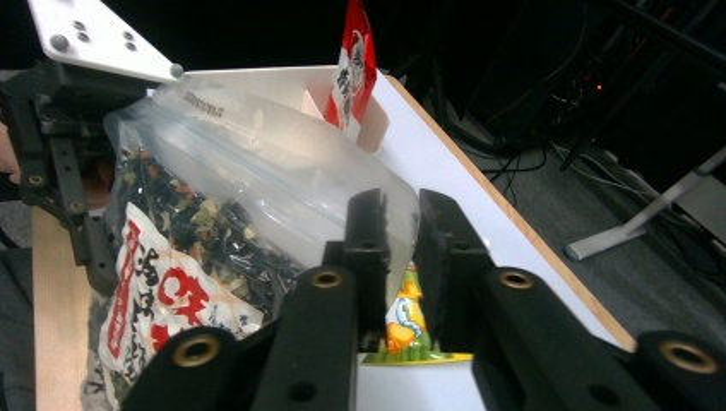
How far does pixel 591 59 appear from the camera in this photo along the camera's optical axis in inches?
70.73

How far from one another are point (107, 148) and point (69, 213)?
0.054m

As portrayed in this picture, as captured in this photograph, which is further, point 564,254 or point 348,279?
point 564,254

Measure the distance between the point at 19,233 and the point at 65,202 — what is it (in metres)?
1.150

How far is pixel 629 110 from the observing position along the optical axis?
6.158ft

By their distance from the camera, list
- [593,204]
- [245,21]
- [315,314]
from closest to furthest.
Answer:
1. [315,314]
2. [245,21]
3. [593,204]

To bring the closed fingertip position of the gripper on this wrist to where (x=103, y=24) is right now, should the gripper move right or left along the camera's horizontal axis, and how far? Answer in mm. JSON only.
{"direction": "left", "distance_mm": 149}

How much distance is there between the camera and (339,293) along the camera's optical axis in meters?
0.066

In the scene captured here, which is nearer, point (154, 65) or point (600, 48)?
point (154, 65)

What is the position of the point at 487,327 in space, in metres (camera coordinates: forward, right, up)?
(0.067, 0.023, -0.022)

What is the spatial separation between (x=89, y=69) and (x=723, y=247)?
232.4 cm

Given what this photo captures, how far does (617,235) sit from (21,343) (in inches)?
72.51

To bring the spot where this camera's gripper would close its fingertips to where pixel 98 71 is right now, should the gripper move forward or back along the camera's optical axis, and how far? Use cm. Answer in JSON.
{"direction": "forward", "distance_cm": 8.3}

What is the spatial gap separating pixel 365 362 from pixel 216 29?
1.085m

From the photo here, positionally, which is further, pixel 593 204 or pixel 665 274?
pixel 593 204

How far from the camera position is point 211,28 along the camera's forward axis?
1081mm

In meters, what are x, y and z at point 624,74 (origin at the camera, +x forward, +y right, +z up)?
(1.760, 1.248, 0.622)

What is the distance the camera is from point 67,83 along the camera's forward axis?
189 millimetres

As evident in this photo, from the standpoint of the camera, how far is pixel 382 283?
0.076m

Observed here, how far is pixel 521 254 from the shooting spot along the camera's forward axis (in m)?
0.495

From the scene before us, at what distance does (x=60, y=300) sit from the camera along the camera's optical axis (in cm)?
33.8

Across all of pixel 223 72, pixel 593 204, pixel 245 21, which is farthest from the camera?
pixel 593 204

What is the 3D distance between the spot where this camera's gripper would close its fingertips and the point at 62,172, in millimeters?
195

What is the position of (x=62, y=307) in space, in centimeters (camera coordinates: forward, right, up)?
(33.5, -27.2, -9.3)

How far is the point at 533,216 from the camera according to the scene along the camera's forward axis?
61.47 inches

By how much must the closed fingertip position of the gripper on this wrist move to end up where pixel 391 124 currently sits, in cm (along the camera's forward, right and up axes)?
(51.2, 3.9, 14.2)

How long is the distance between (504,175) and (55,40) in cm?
172.3
